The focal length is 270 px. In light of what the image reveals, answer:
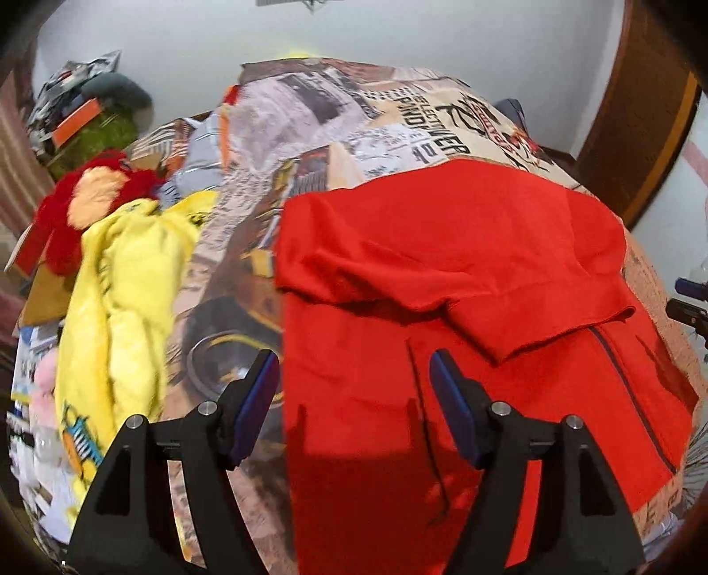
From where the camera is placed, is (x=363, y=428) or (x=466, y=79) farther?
(x=466, y=79)

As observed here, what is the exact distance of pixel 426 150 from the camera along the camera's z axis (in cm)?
35.8

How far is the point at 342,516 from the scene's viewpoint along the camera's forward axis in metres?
0.133

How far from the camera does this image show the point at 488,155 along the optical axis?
0.339m

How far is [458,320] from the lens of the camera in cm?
18.4

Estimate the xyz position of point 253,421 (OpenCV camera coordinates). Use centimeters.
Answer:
(-3.5, 4.7, 8.1)

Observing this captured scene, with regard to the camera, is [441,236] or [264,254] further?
[264,254]

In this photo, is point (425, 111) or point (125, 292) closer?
point (125, 292)

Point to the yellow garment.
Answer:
(119, 282)

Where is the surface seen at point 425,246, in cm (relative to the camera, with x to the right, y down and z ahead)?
(6.9, -3.7, 25.7)

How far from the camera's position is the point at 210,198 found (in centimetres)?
37.5

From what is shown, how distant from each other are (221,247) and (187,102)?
1.403 metres

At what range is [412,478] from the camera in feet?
0.466

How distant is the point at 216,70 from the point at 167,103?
0.342 metres

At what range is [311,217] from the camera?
0.298m

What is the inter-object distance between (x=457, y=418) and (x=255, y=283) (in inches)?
9.26

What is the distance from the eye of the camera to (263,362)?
0.100 meters

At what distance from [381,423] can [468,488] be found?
0.079m
